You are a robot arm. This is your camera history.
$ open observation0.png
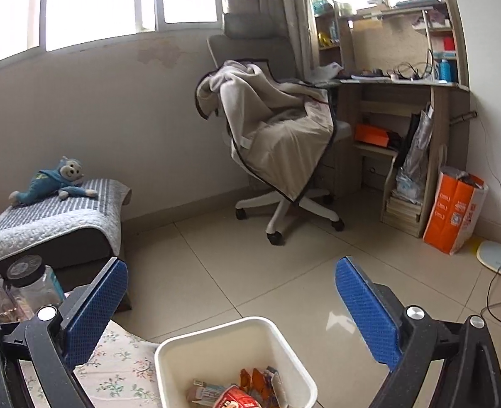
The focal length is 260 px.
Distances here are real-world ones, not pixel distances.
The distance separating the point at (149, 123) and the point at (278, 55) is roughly 79.9 cm.
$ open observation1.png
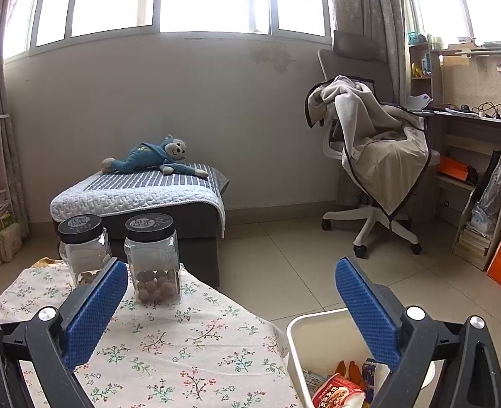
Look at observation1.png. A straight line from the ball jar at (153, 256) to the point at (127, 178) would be 56.2 cm long.
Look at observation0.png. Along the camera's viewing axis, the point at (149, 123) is 119.5 cm out.
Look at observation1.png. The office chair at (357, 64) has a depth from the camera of 123.1 cm.
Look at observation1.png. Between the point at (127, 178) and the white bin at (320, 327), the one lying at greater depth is the point at (127, 178).
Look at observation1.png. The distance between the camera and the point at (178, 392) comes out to 27.5 cm.
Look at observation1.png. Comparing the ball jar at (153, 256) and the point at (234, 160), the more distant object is the point at (234, 160).
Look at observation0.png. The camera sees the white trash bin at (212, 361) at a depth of 44.3 cm.
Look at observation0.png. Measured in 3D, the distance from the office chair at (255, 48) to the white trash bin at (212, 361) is 139.9 cm.
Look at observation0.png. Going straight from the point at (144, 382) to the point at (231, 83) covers 96.9 cm.
